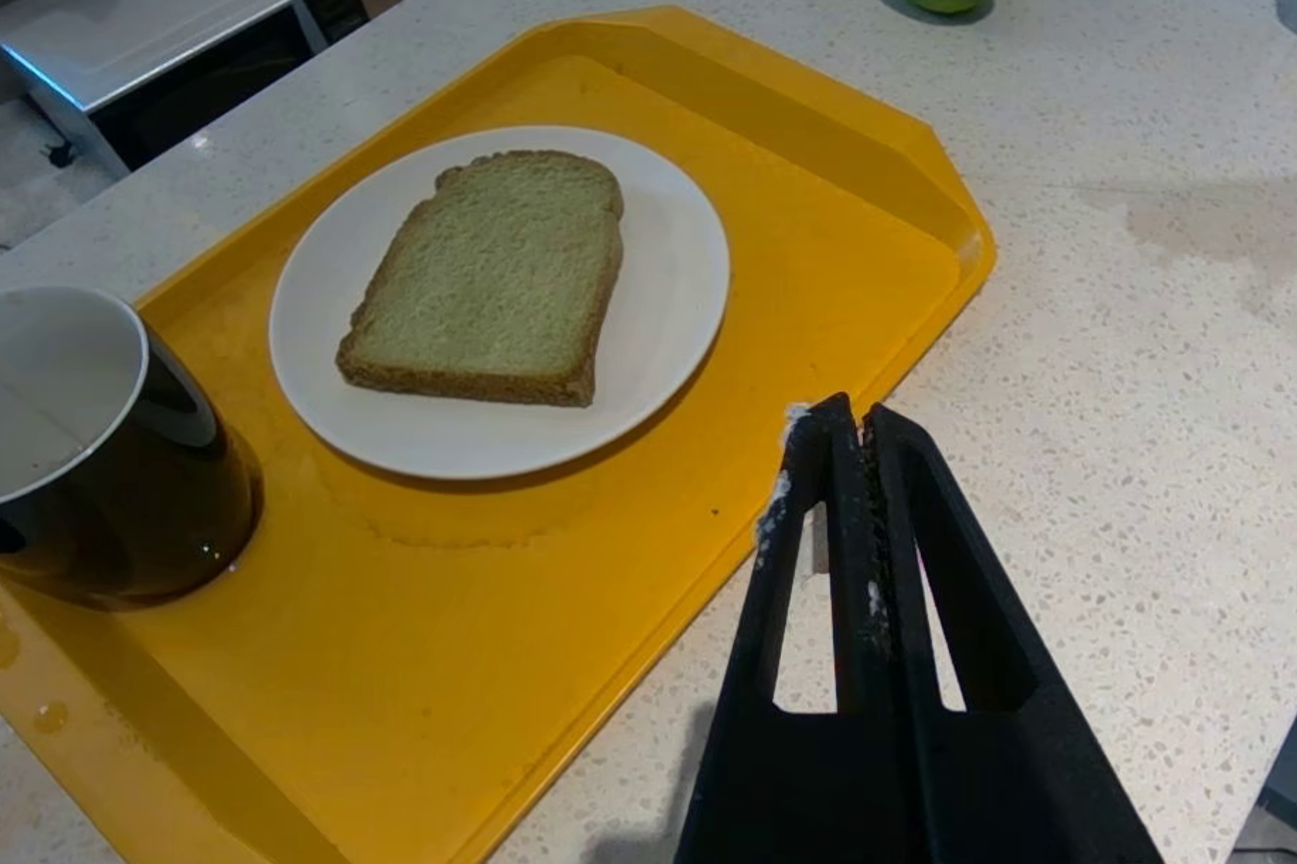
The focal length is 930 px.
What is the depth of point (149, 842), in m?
0.28
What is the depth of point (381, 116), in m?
0.50
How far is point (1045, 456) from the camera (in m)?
0.38
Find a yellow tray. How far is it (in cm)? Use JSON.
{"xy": [463, 628], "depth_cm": 34.6}
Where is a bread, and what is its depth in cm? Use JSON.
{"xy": [490, 280], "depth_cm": 39.7}
